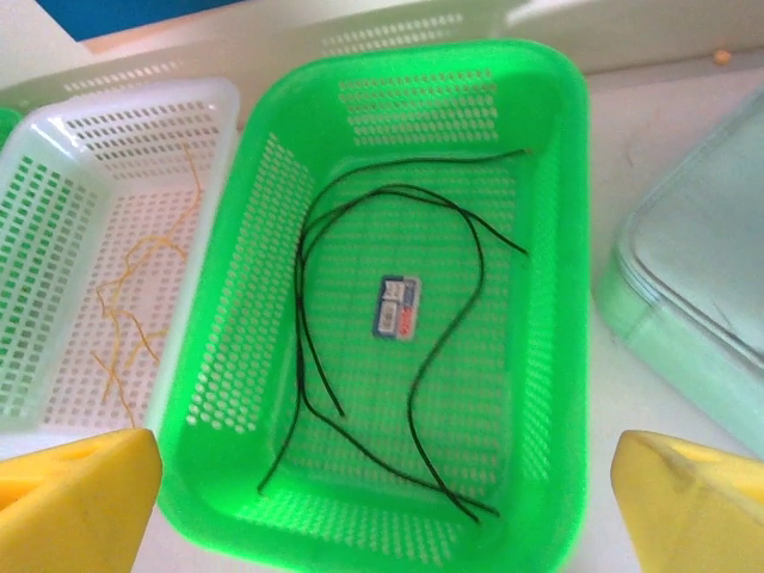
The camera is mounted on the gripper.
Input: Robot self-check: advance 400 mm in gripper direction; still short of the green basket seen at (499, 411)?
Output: nope
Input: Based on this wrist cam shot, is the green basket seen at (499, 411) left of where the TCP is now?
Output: nope
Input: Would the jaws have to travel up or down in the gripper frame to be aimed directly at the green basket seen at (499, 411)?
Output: down
